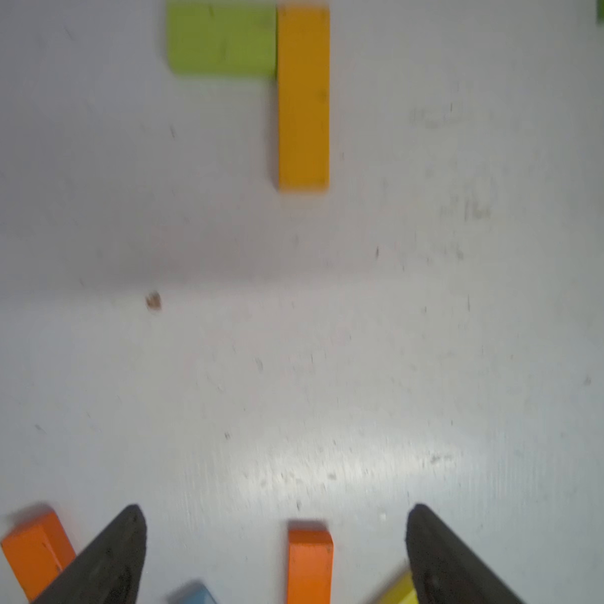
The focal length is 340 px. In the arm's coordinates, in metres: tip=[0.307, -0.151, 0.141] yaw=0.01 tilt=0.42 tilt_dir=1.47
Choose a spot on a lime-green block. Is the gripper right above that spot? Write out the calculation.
Lime-green block: at (220, 36)
Spot straight below the gripper: (248, 393)
Gap right in the picture ≈ -0.015 m
Gap up in the picture ≈ 0.193 m
Picture right, in the arm's axes = (cos(yaw), sin(yaw)) = (cos(0.01), sin(0.01)) = (1.000, 0.010)
Picture up, in the arm's axes = (-sin(yaw), cos(yaw)) = (-0.010, 1.000)
Move = gap right · picture right + gap up · picture up = -0.015 · (1.000, 0.010) + 0.193 · (-0.010, 1.000) = (-0.017, 0.193) m
Target = tip + move = (0.307, -0.151) + (-0.017, 0.193) = (0.290, 0.042) m
Distance to move = √((-0.017)² + 0.193²) = 0.194 m
Lined up (within 0.02 m)? 0.194 ≥ 0.02, so no
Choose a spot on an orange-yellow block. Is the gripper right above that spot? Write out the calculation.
Orange-yellow block: at (39, 550)
Spot straight below the gripper: (248, 393)
Gap right in the picture ≈ -0.134 m
Gap up in the picture ≈ -0.090 m
Picture right, in the arm's axes = (cos(yaw), sin(yaw)) = (cos(0.01), sin(0.01)) = (1.000, 0.010)
Picture up, in the arm's axes = (-sin(yaw), cos(yaw)) = (-0.010, 1.000)
Move = gap right · picture right + gap up · picture up = -0.134 · (1.000, 0.010) + (-0.090) · (-0.010, 1.000) = (-0.133, -0.091) m
Target = tip + move = (0.307, -0.151) + (-0.133, -0.091) = (0.174, -0.242) m
Distance to move = √((-0.133)² + (-0.091)²) = 0.161 m
Lined up (within 0.02 m)? 0.161 ≥ 0.02, so no
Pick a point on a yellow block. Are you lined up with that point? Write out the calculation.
Yellow block: at (304, 21)
Spot straight below the gripper: (248, 393)
Gap right in the picture ≈ 0.032 m
Gap up in the picture ≈ 0.200 m
Picture right, in the arm's axes = (cos(yaw), sin(yaw)) = (cos(0.01), sin(0.01)) = (1.000, 0.010)
Picture up, in the arm's axes = (-sin(yaw), cos(yaw)) = (-0.010, 1.000)
Move = gap right · picture right + gap up · picture up = 0.032 · (1.000, 0.010) + 0.200 · (-0.010, 1.000) = (0.030, 0.200) m
Target = tip + move = (0.307, -0.151) + (0.030, 0.200) = (0.337, 0.049) m
Distance to move = √(0.030² + 0.200²) = 0.202 m
Lined up (within 0.02 m)? 0.202 ≥ 0.02, so no
